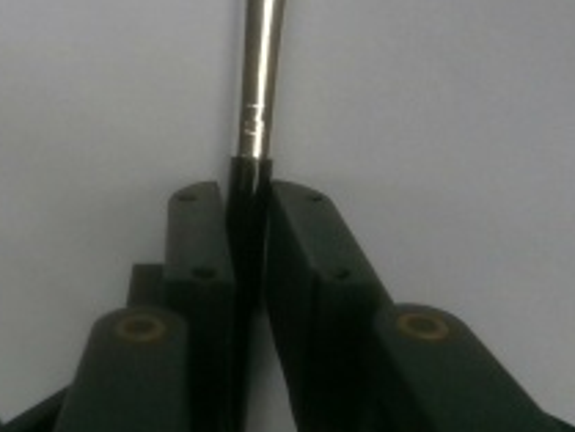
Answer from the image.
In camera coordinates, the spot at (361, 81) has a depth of 4.7 in.
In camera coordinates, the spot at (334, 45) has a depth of 4.6 in.
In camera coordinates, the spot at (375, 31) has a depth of 4.7 in.
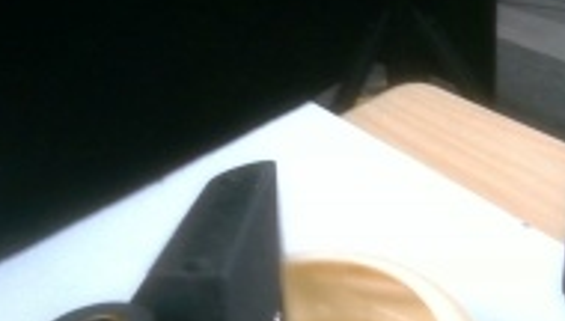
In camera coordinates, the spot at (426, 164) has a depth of 16.6 in.
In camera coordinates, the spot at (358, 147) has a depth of 16.7 in.
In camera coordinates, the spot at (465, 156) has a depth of 16.7 in.
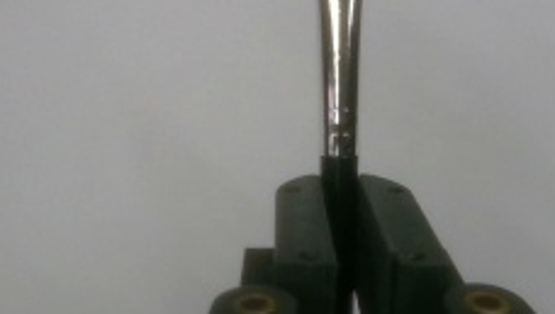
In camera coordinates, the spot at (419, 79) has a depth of 8.7 in.
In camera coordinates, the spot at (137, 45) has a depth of 8.8 in.
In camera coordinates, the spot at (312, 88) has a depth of 8.6 in.
